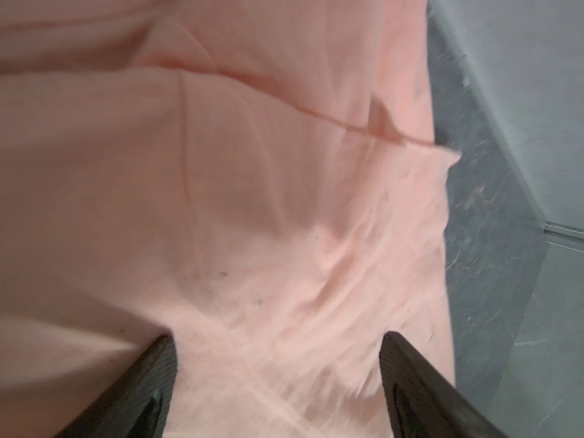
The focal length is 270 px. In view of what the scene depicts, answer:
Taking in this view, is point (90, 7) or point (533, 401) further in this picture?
point (533, 401)

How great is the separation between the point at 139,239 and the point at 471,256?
0.996ft

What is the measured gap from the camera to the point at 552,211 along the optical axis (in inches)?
19.71

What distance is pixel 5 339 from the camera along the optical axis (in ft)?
0.23

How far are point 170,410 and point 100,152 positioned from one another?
0.09 meters

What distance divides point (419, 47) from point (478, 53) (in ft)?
0.30

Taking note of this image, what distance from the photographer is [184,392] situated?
0.11m

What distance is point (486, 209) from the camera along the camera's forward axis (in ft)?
0.91

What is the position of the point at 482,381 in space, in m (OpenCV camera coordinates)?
(0.303, 0.241, 0.463)

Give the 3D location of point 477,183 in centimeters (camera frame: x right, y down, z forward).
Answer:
(16.5, -3.0, 24.8)

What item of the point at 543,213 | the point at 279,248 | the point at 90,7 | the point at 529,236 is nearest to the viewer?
the point at 90,7

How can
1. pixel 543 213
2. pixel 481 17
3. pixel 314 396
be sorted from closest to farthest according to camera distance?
pixel 314 396
pixel 481 17
pixel 543 213

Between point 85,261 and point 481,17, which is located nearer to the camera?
point 85,261

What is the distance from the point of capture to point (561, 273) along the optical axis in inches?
23.49

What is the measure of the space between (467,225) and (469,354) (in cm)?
20.5

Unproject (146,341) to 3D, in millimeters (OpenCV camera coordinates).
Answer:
(-51, 39, 93)

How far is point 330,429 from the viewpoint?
0.572 ft

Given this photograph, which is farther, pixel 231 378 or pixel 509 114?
pixel 509 114

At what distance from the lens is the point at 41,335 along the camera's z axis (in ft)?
0.24

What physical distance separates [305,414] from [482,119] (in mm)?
237

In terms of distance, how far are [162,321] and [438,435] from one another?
0.280 feet

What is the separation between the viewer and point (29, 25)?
5.6 centimetres

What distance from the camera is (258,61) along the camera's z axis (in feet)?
0.29
